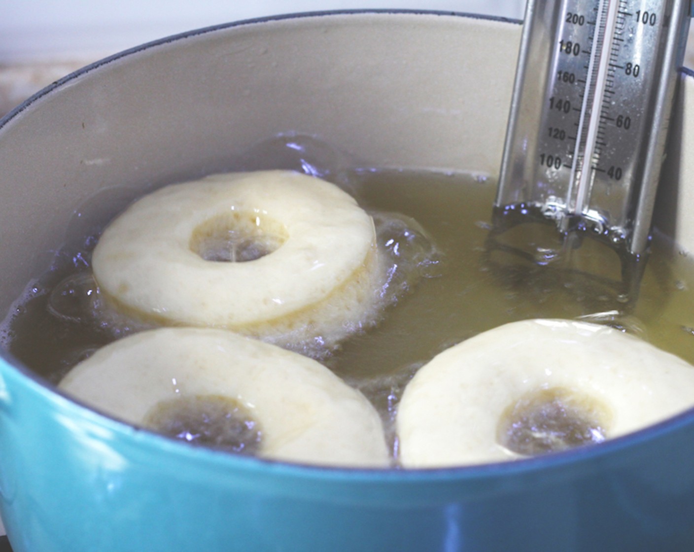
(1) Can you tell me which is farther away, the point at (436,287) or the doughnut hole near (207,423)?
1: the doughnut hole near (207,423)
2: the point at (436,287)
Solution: 2
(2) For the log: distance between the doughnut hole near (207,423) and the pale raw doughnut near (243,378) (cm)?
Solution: 1.6 centimeters
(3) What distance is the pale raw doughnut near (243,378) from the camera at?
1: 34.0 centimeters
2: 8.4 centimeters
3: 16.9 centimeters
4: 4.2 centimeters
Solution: 1
